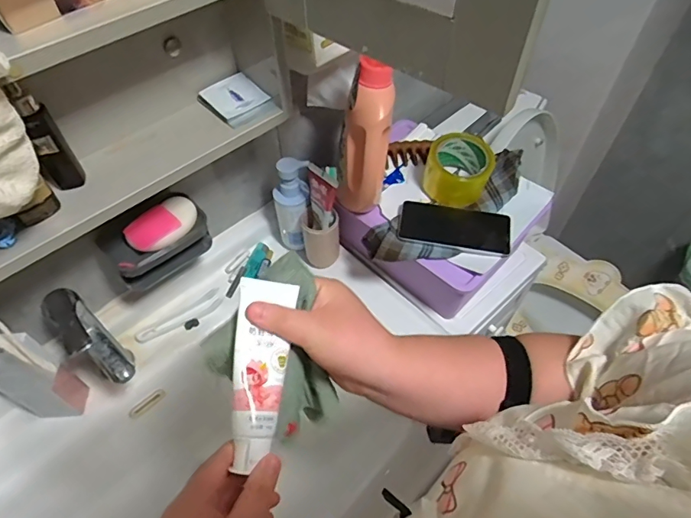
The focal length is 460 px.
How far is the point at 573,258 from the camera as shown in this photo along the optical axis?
50.20 inches

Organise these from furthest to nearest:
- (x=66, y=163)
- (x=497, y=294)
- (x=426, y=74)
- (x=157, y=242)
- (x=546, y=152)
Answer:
(x=546, y=152)
(x=497, y=294)
(x=157, y=242)
(x=66, y=163)
(x=426, y=74)

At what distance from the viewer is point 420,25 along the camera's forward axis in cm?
35.7

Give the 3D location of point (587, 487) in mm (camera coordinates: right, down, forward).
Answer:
(116, 110, 223)

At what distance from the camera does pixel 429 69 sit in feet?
1.242

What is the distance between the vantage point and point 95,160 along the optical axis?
51.0 centimetres

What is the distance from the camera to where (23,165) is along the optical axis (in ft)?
1.222

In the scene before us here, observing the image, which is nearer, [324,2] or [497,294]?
[324,2]

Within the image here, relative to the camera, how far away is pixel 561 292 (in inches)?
49.94

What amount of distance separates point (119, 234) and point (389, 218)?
38.1 cm

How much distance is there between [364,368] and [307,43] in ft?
1.350

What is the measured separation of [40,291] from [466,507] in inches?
24.16

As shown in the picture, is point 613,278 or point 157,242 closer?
point 157,242

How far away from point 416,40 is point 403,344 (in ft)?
0.788

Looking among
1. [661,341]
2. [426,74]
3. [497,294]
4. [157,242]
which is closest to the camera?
[661,341]

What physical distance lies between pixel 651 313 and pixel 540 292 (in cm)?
105.3

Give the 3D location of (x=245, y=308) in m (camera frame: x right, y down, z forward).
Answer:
(-0.071, 0.035, 0.330)

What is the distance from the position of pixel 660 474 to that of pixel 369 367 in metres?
0.179

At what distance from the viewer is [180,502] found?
0.293 m

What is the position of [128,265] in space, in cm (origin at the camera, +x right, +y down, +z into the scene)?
(-26.9, 0.8, 57.2)

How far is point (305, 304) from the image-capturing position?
0.354 m

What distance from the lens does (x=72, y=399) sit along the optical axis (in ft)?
2.029

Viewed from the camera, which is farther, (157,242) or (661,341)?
(157,242)
